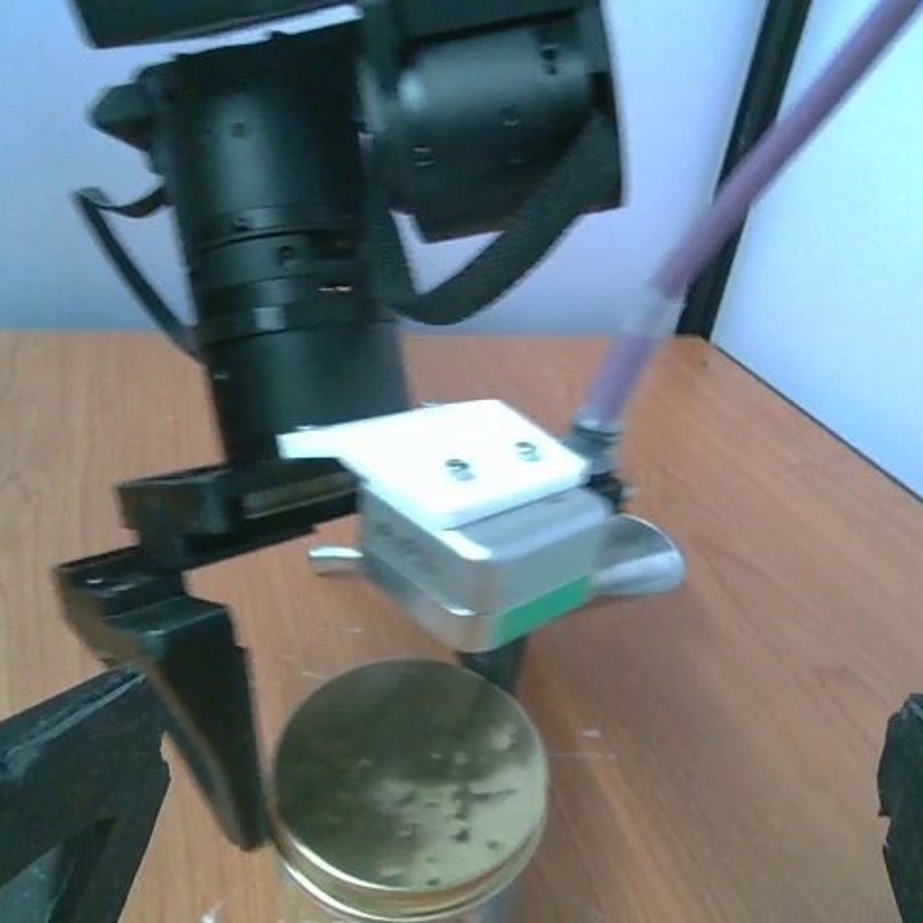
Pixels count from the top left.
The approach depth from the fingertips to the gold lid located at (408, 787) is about 8.1 cm.
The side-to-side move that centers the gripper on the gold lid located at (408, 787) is 3.4 cm to the left.
